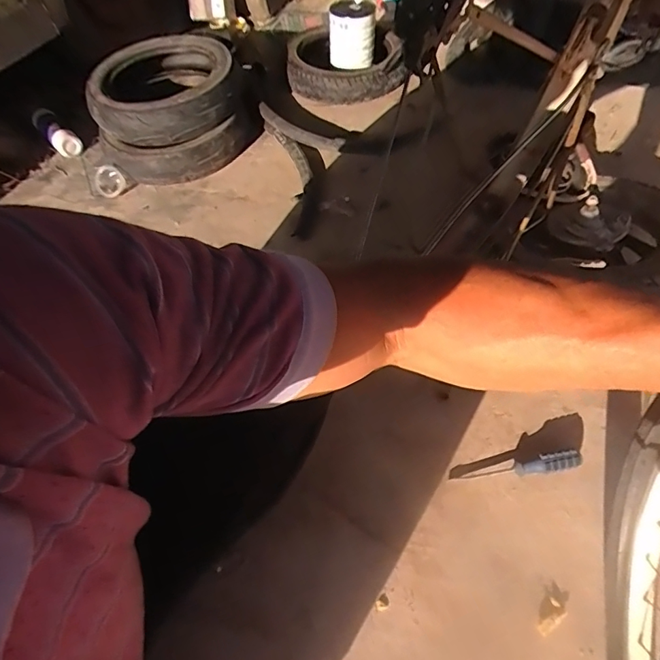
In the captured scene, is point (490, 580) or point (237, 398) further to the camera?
point (490, 580)

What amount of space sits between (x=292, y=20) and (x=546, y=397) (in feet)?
5.028

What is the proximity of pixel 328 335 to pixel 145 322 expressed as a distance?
102mm

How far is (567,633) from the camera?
0.568 m

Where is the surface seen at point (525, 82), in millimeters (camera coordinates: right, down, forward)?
(540, -682, 1281)

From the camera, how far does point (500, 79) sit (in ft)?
4.208

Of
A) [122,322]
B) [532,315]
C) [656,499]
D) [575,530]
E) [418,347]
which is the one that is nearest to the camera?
[122,322]

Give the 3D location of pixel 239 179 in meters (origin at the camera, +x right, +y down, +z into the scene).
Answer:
(-0.229, -0.381, 1.178)

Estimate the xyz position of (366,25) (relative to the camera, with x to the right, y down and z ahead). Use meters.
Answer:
(0.101, -0.846, 1.290)

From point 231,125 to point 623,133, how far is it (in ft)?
3.201

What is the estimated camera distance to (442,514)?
0.664 metres

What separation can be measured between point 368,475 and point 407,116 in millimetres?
1093

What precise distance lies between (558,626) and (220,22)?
6.029 feet

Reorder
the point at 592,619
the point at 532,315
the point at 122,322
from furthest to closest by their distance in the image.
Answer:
the point at 592,619, the point at 532,315, the point at 122,322

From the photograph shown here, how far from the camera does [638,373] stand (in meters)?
0.258

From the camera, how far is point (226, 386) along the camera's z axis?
0.244m

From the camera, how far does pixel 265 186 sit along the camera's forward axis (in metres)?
1.143

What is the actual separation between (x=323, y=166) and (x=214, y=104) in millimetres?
301

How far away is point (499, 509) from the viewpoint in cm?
66.5

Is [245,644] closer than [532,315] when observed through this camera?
No

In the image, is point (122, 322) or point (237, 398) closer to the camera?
point (122, 322)

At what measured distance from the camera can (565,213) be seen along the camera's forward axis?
0.867 m

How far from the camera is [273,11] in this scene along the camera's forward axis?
1.687 metres
